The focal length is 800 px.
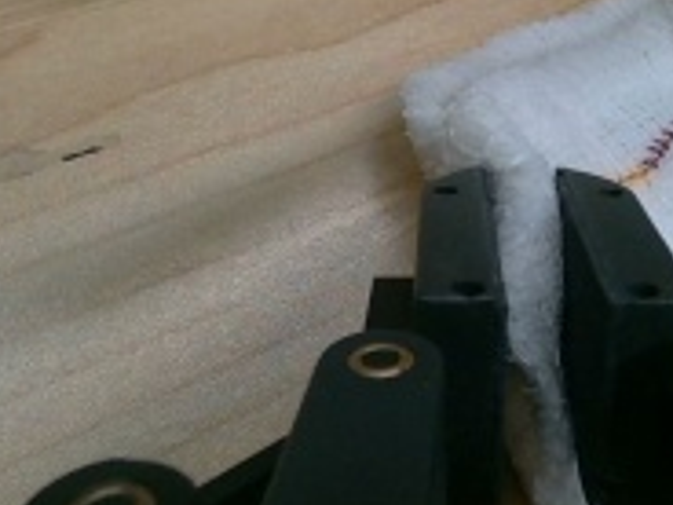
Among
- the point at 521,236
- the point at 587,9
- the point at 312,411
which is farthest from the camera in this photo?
the point at 587,9

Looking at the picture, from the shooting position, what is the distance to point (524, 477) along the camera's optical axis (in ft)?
0.280

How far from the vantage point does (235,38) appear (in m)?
0.127

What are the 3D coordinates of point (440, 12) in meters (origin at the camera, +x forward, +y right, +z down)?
(0.137, 0.019, -0.043)

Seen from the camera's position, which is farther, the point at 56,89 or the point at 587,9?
the point at 587,9

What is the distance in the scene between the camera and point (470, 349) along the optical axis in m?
0.076

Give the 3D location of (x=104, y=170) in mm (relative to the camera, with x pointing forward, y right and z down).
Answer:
(112, -31, -11)

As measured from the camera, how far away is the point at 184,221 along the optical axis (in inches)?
4.36

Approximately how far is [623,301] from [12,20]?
0.097m

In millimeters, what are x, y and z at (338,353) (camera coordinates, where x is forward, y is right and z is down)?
(73, 0, 9)

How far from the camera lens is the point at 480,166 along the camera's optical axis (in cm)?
10.0

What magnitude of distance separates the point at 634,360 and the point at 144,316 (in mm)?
60

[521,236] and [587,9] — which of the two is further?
[587,9]

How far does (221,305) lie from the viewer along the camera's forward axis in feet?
0.348

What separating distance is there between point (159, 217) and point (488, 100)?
1.86 inches

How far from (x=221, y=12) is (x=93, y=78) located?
2.3cm

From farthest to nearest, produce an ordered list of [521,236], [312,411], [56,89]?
[56,89] > [521,236] > [312,411]

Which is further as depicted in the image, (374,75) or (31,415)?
(374,75)

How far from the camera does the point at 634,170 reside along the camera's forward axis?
10.6 cm

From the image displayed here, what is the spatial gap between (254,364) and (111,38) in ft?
0.182

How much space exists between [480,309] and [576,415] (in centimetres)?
1.8

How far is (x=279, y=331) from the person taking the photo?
4.17 inches

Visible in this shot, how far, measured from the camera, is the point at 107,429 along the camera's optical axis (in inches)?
3.82
